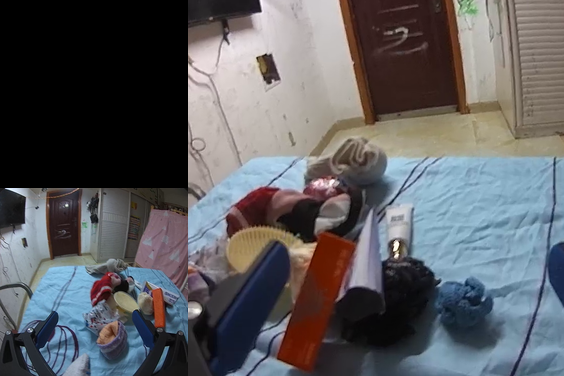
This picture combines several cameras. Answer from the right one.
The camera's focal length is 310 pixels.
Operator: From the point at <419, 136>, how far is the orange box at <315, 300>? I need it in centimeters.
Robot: 222.0 centimeters.
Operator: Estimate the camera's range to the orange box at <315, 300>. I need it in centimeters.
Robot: 18.5 centimeters.
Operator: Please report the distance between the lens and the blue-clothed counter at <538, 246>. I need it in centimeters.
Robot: 23.0 centimeters.
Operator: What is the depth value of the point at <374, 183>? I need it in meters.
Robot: 0.375 meters.
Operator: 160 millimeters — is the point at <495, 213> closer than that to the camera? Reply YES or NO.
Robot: NO.
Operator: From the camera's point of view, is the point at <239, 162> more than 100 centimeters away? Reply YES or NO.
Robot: YES.
